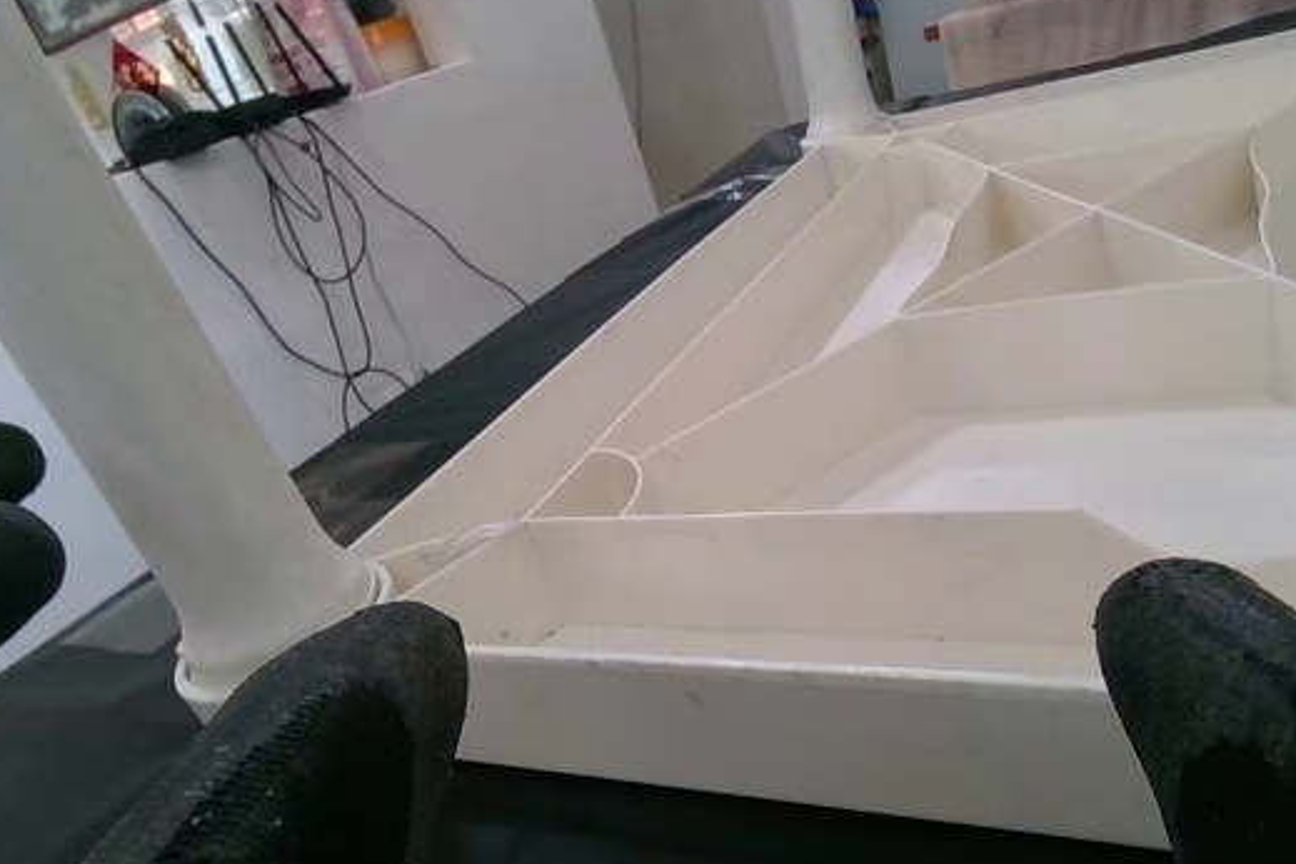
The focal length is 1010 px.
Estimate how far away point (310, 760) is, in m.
0.069
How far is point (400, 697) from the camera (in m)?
0.083
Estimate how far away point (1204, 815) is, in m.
0.080
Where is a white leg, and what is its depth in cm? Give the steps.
Pixel: (817, 53)
Opposite edges: (794, 34), (856, 25)
Apparent size = √((856 - 794)² + (34 - 25)²) = 63 px
True size ≈ 3.5 cm
Distance = focal length · true size / apparent size = 1010 · 3.5 / 63 = 56.1 cm
